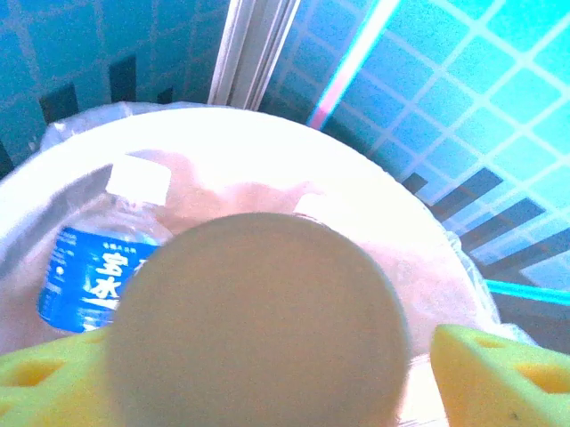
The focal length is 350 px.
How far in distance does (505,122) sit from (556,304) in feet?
0.681

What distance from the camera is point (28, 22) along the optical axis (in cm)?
14.1

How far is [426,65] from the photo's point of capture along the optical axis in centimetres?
25.6

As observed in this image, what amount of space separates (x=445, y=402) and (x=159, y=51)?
23.8 centimetres

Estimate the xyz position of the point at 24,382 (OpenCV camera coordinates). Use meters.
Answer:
(-0.053, 0.034, 0.070)

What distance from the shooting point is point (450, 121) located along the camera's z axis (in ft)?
0.902

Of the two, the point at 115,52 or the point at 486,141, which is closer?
the point at 115,52

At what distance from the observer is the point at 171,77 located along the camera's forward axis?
9.95 inches

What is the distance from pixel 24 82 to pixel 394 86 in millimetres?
243

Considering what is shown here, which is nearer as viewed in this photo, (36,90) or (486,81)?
(36,90)

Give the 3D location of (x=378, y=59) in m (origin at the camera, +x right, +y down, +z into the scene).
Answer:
(0.073, -0.120, 0.269)

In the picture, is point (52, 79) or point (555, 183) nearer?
point (52, 79)

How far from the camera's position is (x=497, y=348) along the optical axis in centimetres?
7.3

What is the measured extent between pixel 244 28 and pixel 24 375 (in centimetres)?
27.0

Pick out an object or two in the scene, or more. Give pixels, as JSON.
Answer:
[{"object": "blue-label bottle", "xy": [89, 271]}]

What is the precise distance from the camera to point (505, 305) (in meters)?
0.372

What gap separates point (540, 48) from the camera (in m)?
0.217

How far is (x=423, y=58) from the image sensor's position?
0.254m
